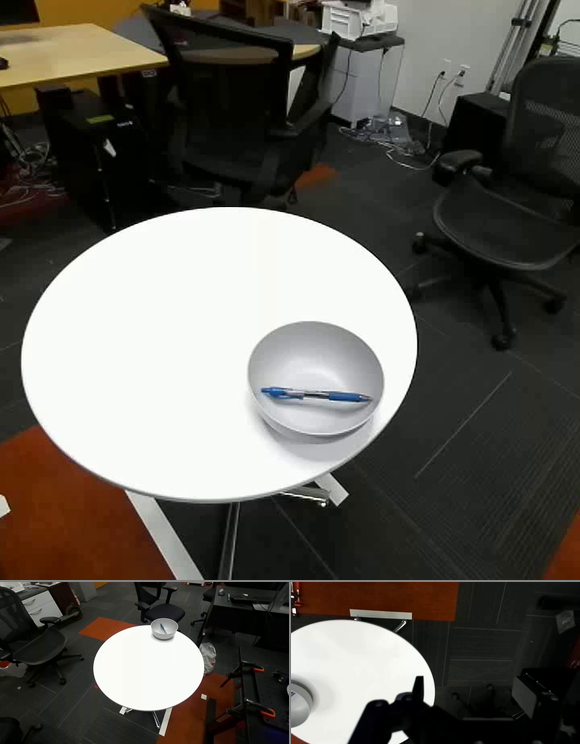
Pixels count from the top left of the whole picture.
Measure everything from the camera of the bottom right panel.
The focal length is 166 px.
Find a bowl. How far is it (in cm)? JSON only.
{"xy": [301, 711], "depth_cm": 60.9}
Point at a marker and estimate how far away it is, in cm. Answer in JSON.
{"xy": [292, 693], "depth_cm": 59.6}
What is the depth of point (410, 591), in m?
1.244
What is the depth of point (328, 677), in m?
0.593
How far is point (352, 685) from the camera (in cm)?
62.1
